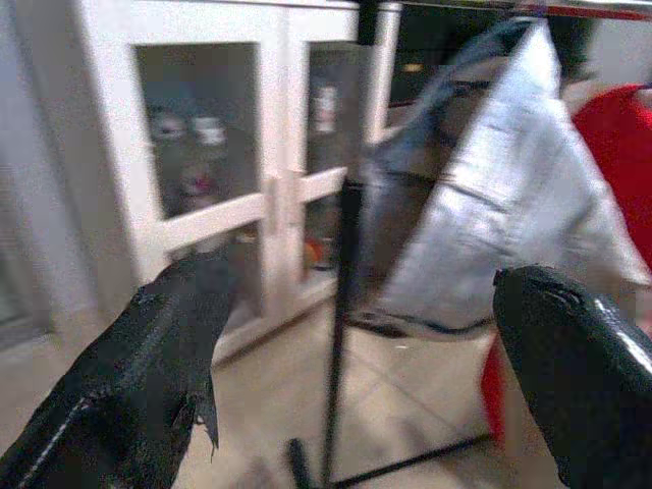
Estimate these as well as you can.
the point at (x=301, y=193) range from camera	995 millimeters
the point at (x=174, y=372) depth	71 millimeters
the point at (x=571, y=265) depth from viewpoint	323 millimeters
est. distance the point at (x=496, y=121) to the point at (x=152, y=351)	361 millimeters
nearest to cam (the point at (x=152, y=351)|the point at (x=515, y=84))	the point at (x=152, y=351)
